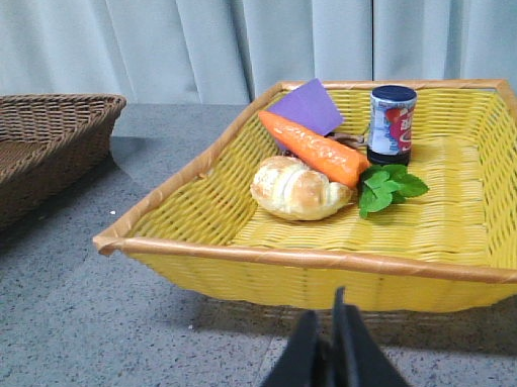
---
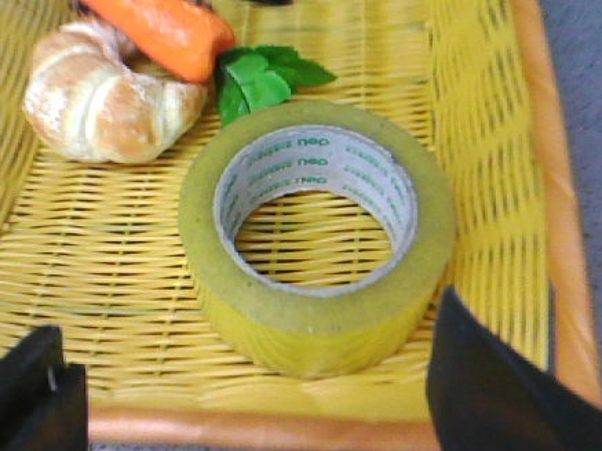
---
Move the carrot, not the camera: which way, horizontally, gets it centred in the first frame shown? Left
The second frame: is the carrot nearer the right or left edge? Left
